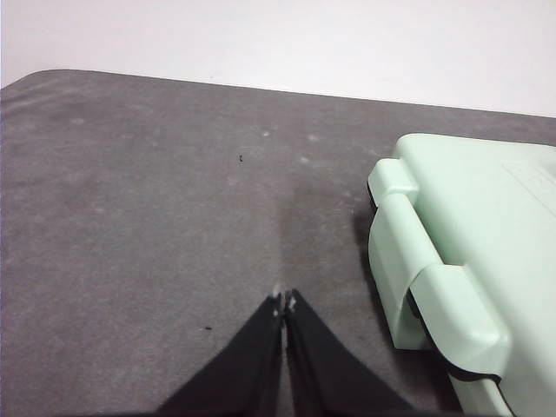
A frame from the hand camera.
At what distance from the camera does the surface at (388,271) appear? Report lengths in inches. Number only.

9.9

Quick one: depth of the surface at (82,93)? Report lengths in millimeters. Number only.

569

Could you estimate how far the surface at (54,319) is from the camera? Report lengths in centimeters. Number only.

24.5

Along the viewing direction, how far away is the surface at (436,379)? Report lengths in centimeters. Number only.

24.0

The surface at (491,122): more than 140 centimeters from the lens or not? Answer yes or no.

No

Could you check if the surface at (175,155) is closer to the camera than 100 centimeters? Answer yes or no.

Yes

